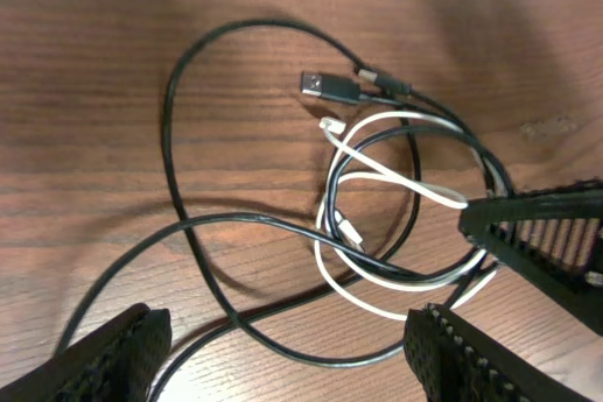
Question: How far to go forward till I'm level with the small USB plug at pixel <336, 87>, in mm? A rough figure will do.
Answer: 180

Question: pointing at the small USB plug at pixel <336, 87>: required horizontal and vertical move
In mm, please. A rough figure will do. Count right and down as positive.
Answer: [+31, -25]

